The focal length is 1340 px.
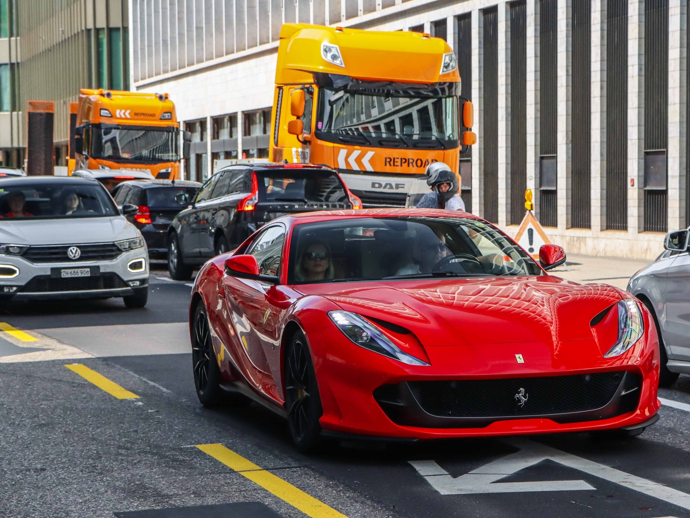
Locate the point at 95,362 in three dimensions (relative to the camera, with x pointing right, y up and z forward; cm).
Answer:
(-216, -89, 1164)

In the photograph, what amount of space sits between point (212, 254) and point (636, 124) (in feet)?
33.4

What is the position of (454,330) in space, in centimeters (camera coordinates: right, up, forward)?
(55, -36, 678)

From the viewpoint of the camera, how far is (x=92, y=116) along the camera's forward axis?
1399 inches

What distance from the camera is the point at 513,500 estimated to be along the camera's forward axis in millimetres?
6133

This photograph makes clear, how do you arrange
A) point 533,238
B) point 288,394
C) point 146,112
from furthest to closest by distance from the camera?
point 146,112 > point 533,238 > point 288,394

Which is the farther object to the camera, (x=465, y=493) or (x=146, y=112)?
(x=146, y=112)

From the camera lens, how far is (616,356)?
6.89 m

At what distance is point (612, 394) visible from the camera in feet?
22.6

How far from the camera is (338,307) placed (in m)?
7.03

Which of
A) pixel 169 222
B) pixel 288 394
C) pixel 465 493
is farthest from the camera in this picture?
pixel 169 222

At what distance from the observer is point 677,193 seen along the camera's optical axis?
83.1 feet

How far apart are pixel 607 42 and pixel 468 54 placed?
6.28 metres

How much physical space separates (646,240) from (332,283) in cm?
1930

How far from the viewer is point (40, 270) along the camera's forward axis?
619 inches

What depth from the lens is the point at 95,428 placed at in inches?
326

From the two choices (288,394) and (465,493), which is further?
(288,394)

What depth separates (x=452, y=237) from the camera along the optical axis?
8242mm

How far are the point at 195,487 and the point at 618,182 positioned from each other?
22090mm

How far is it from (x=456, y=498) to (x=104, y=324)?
30.5 ft

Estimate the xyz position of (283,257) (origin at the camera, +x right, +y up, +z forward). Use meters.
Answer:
(-0.37, 0.01, 8.07)

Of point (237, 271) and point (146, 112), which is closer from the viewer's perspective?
point (237, 271)

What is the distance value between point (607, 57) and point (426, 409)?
2226cm
